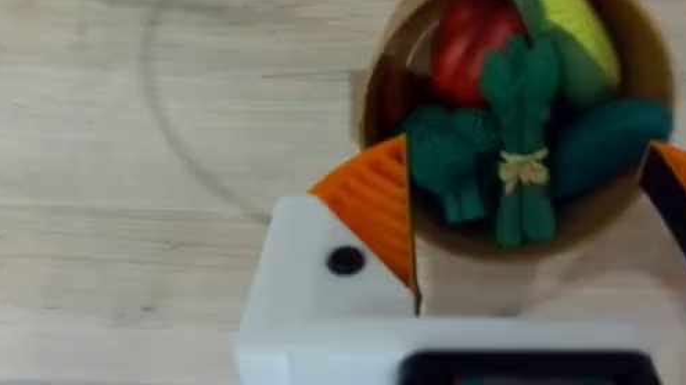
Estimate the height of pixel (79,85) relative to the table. 0 mm.
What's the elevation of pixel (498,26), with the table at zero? 69 mm.
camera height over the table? 311 mm.
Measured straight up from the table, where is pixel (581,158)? 99 mm.
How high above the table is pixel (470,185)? 92 mm.
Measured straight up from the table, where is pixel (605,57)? 92 mm.
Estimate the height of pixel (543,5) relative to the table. 99 mm.
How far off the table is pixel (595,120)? 100 mm.
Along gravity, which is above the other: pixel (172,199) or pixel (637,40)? Pixel (637,40).
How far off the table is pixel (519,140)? 96 mm.
